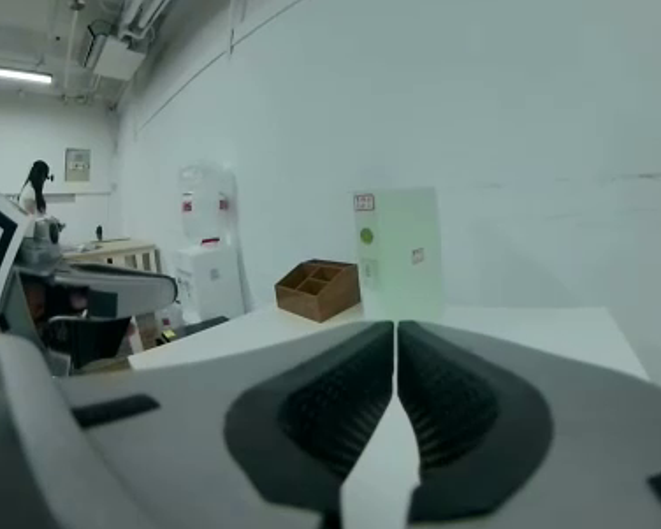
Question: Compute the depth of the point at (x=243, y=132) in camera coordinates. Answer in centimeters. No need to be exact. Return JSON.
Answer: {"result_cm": 143}

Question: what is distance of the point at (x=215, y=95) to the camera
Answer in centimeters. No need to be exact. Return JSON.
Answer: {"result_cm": 160}

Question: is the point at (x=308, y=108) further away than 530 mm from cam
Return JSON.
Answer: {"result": true}

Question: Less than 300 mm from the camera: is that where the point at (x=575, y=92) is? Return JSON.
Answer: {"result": false}

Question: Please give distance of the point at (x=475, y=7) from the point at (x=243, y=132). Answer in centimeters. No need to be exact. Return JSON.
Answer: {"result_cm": 135}

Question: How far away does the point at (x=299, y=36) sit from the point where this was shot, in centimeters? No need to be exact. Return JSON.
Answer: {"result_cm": 103}

